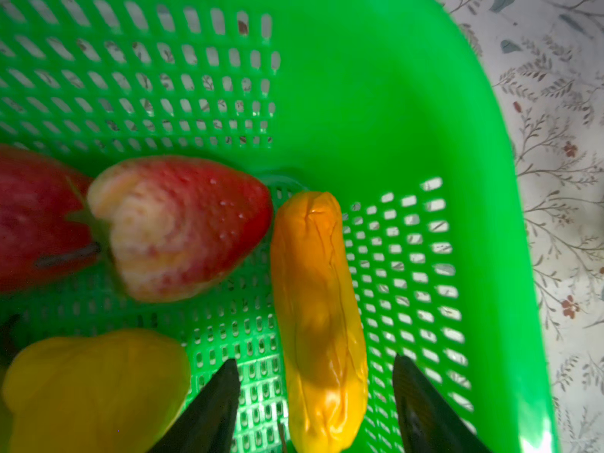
the point at <302, 358> camera distance:
12 cm
depth reading for the basket seen at <385, 98>:
9 cm
3D dist the point at <42, 173> to the point at <17, 133>:
2 cm
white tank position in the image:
not in the image
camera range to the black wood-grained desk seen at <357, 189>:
no black wood-grained desk in view
the orange fruit seen at <314, 293> distance from lens:
12 cm
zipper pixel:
no zipper in view
